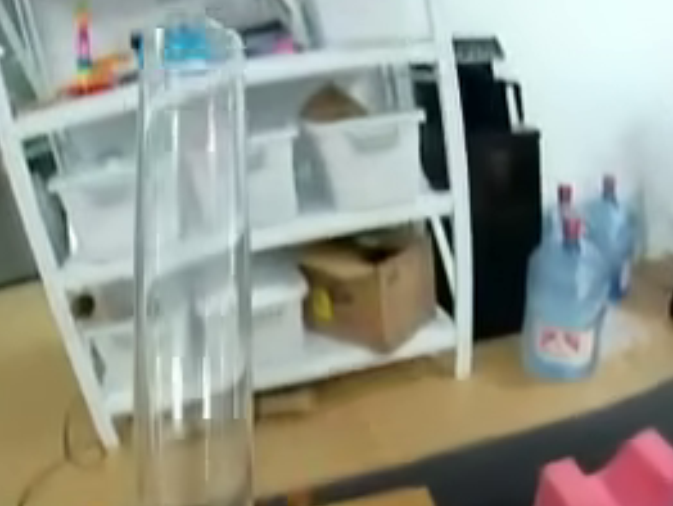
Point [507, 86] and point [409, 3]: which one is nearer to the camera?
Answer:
Point [409, 3].
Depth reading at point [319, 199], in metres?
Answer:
Roughly 1.49m.
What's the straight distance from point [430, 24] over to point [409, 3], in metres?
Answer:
Roughly 0.08m.
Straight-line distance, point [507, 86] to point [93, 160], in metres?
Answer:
Roughly 1.36m.
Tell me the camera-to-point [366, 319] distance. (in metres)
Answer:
Roughly 1.54m.
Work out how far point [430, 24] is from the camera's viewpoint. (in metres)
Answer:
Roughly 1.32m.
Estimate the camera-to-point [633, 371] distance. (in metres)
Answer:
Roughly 1.58m.
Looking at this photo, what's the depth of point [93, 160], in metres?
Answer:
Roughly 1.54m.
